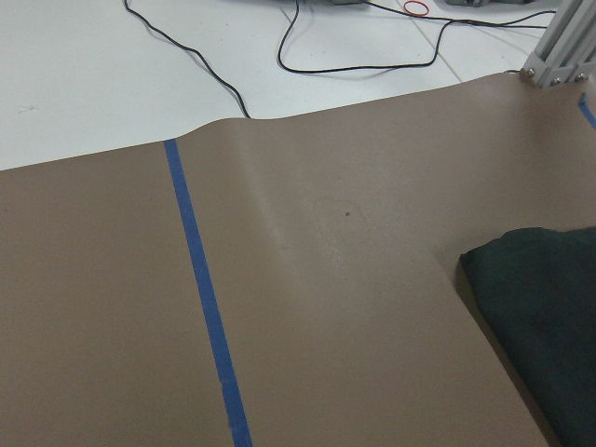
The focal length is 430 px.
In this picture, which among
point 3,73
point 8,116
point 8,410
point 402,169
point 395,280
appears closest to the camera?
point 8,410

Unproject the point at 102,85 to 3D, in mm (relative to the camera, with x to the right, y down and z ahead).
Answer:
(-252, -181, 557)

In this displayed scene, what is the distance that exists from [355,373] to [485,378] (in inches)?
3.37

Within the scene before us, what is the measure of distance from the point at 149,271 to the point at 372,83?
0.425m

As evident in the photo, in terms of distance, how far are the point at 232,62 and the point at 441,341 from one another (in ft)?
1.544

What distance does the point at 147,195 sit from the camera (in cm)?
34.1

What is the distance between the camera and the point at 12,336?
275 millimetres

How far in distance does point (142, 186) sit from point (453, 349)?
0.854ft

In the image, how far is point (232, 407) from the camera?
0.262 meters

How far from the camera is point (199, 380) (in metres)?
0.269

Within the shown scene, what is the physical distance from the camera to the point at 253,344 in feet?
0.930

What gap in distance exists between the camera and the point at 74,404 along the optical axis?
257mm

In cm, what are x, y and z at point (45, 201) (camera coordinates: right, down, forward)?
(-19.4, -1.9, 33.1)

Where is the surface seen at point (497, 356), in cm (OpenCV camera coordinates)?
(13.4, 8.8, 29.1)

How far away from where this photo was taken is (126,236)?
1.050 ft

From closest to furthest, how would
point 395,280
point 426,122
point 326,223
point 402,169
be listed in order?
point 395,280 → point 326,223 → point 402,169 → point 426,122

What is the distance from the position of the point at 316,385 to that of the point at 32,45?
0.601 meters

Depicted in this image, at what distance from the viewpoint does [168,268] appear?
30.8 centimetres

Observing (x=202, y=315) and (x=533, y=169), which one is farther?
(x=533, y=169)

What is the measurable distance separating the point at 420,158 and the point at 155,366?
270mm

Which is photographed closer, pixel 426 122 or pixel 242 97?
pixel 426 122

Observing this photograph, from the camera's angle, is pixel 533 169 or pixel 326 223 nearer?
pixel 326 223

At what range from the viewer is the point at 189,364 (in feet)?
0.898
